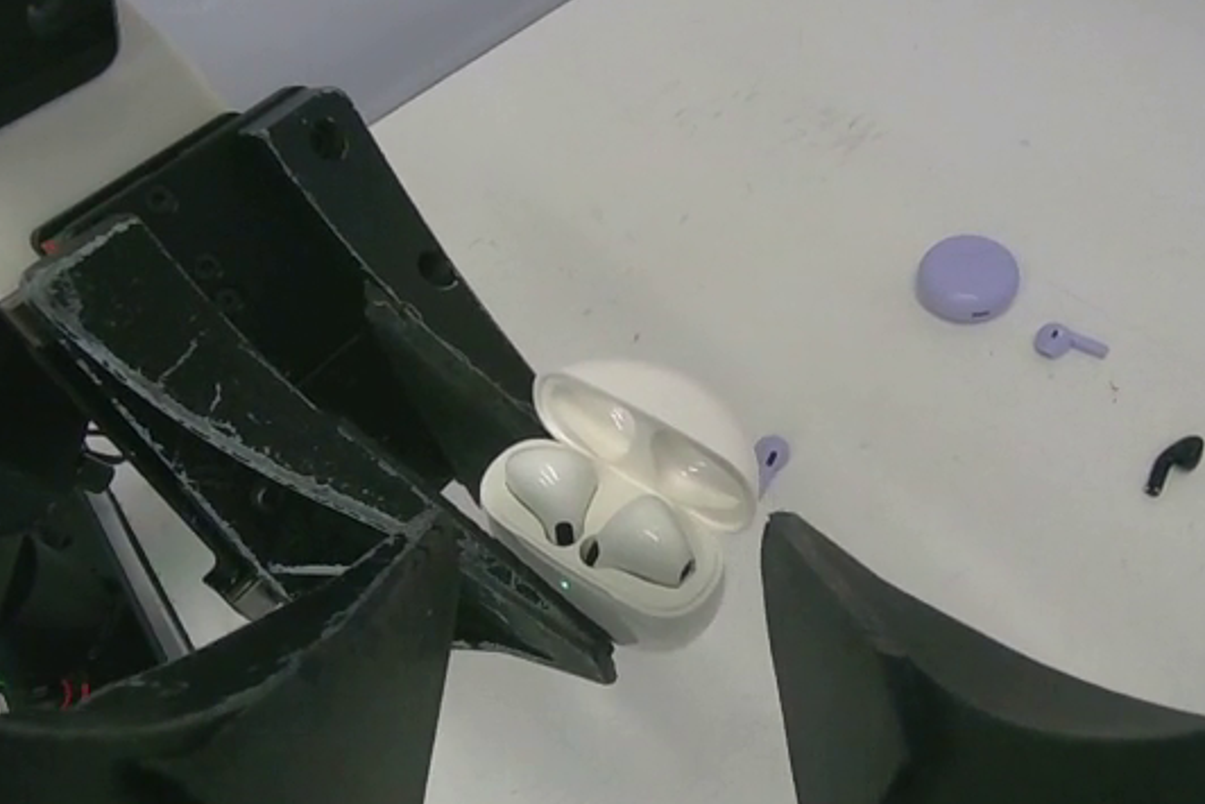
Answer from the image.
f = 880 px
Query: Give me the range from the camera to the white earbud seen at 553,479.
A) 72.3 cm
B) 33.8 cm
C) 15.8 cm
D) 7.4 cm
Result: C
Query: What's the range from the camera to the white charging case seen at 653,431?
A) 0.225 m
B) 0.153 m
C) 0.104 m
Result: B
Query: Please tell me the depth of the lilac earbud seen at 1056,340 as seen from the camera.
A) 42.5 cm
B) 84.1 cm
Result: A
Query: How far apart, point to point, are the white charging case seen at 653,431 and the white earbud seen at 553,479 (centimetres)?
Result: 2.0 cm
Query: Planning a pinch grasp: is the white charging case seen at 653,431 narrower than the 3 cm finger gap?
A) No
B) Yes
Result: A
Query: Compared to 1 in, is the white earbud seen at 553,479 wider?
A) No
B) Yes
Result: A
